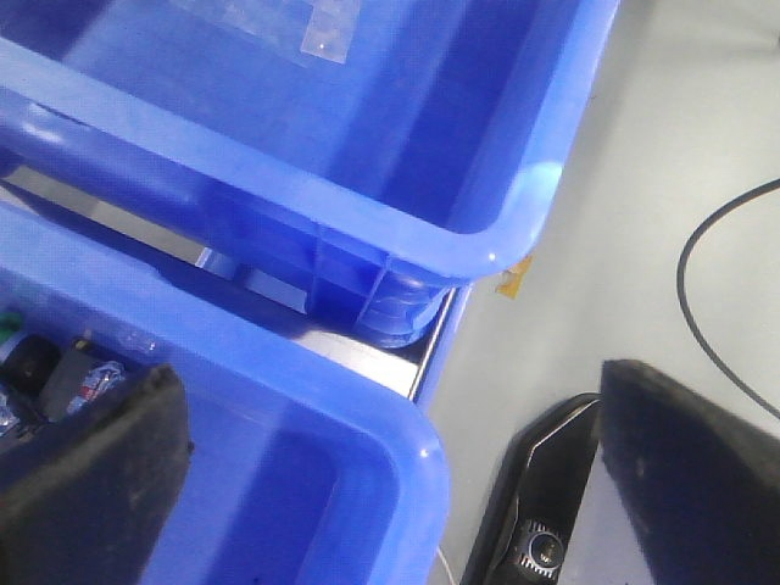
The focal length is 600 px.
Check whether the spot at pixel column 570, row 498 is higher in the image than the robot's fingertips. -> no
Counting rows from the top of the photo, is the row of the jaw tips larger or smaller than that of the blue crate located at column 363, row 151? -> larger
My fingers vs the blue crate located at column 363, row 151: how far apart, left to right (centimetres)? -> 1.3 cm left
